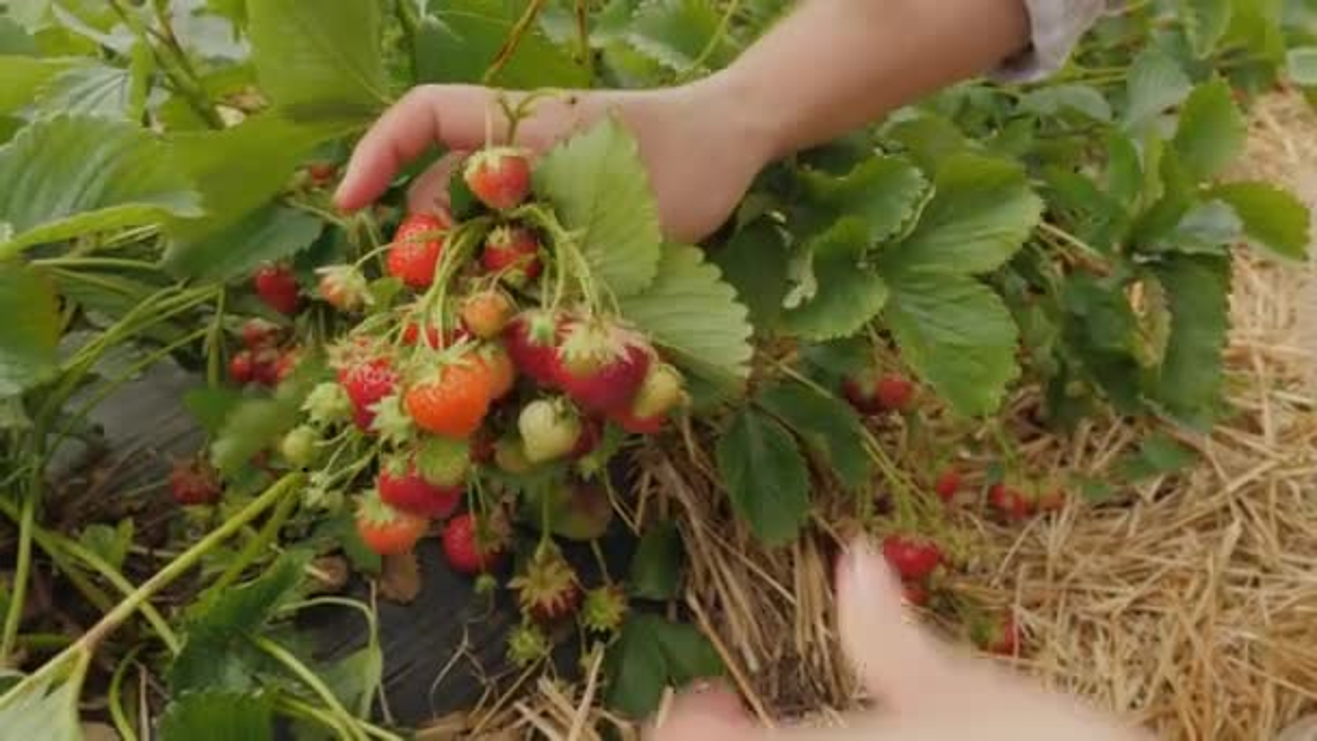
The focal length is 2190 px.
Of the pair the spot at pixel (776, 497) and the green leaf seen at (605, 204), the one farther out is the spot at pixel (776, 497).
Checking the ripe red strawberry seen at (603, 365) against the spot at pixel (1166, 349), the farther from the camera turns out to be the spot at pixel (1166, 349).
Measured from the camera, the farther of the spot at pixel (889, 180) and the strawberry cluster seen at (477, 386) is the spot at pixel (889, 180).
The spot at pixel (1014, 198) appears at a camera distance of 38.1 in.
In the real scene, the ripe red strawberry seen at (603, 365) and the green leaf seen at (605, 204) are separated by 3.0 in, point to point.
